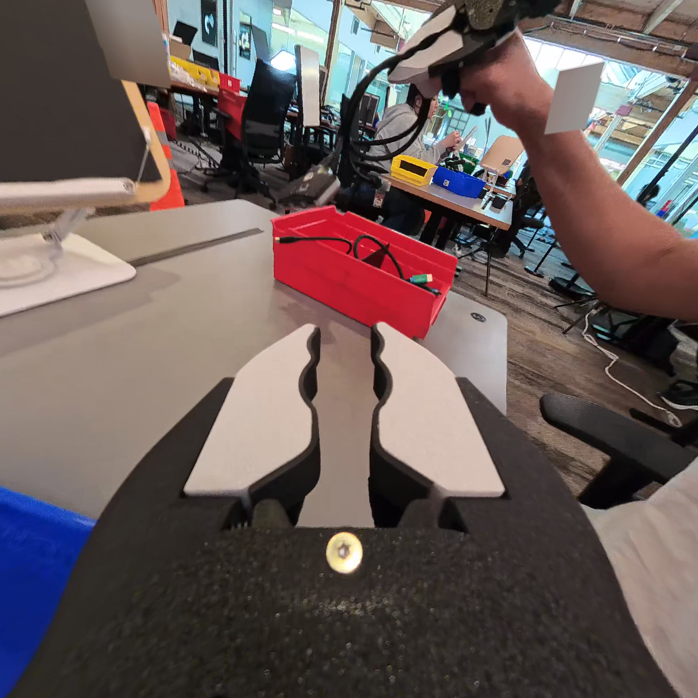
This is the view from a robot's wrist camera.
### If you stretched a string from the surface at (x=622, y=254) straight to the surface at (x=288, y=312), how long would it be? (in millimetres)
Approx. 455 millimeters.

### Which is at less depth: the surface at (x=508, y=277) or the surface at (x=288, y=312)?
The surface at (x=288, y=312).

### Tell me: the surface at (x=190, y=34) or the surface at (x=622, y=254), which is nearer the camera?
The surface at (x=622, y=254).

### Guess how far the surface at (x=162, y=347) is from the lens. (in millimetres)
Approx. 341 millimeters.

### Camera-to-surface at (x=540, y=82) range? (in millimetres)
Approx. 355 millimeters.

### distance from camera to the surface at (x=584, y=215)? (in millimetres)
Approx. 389 millimeters.

